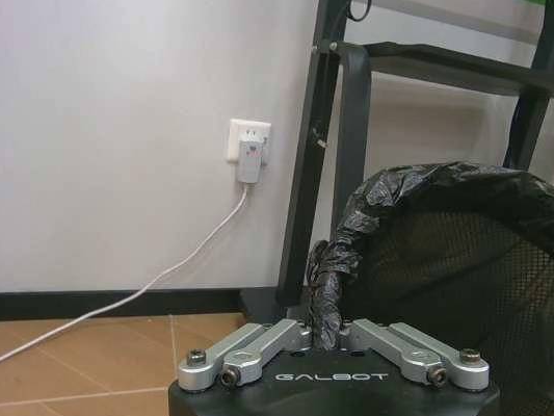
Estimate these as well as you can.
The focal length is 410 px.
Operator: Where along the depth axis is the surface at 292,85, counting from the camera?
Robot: Approx. 0.839 m
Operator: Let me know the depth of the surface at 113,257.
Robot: Approx. 0.848 m
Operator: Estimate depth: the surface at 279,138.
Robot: Approx. 0.865 m
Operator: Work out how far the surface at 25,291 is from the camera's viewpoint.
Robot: Approx. 0.821 m
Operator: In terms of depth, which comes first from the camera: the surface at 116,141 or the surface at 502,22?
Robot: The surface at 116,141
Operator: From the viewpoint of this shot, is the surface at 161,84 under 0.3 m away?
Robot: No
